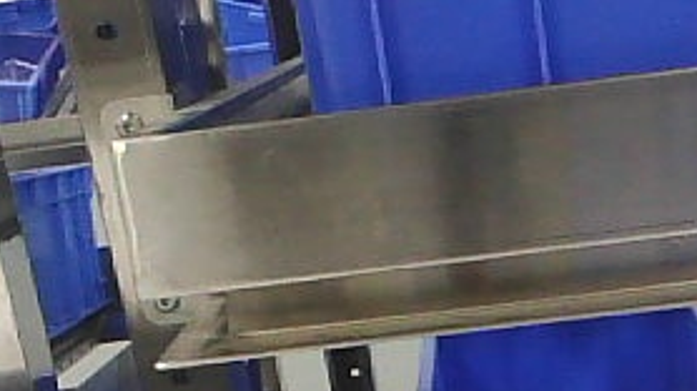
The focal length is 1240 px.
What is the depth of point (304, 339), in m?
0.55
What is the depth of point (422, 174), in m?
0.52
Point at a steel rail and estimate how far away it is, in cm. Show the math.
Location: (650, 174)
Endpoints: (649, 77), (676, 304)
Span in pixels = sqrt((676 - 649)**2 + (304 - 77)**2) = 229 px
Physical span ~ 10.2 cm
Distance = focal length * physical span / span in pixels = 1240 * 10.2 / 229 = 55.2 cm
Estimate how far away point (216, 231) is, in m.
0.53
